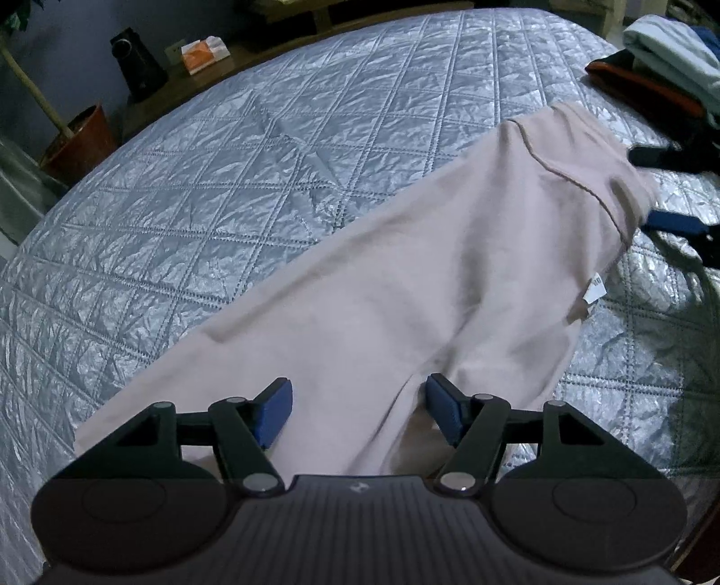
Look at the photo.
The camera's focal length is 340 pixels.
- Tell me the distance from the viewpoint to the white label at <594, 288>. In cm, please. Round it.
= 16
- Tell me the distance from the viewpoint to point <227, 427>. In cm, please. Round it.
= 8
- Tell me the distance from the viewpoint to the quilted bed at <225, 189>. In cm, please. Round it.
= 25
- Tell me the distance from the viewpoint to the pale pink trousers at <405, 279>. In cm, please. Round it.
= 18
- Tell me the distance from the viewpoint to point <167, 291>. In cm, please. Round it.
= 22
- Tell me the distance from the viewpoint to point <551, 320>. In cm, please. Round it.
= 16
